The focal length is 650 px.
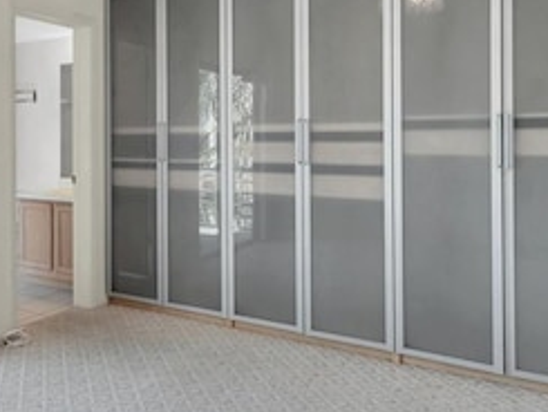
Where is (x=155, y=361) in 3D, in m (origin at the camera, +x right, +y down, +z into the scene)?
(-0.72, 0.91, 3.86)

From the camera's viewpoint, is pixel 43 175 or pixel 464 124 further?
pixel 43 175

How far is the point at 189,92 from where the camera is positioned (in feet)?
14.9

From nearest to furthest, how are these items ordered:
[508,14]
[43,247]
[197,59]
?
[508,14] → [197,59] → [43,247]

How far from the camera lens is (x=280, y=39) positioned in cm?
421

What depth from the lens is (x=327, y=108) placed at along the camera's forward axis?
4128 mm

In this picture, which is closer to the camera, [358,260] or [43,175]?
[358,260]

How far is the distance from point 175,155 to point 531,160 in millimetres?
2243

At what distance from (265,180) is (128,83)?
1.34 meters

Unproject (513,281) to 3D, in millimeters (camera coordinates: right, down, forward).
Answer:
(1197, 367, 3765)

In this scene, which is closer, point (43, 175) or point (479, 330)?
point (479, 330)

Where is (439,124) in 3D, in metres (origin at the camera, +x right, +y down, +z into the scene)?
(0.88, -0.47, 3.85)

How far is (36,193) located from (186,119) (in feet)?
7.28

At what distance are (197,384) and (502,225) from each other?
1.81 meters

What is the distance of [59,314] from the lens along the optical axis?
4.72m

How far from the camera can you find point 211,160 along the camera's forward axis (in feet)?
14.9

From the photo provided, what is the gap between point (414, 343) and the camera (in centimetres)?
405

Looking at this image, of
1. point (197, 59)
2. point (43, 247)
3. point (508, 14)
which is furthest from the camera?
point (43, 247)

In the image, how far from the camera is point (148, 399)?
10.8 ft

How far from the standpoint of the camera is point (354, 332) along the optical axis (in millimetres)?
4200

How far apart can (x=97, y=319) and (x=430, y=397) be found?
2290 millimetres

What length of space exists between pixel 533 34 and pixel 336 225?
1.49 meters

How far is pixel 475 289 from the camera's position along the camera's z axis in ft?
12.7
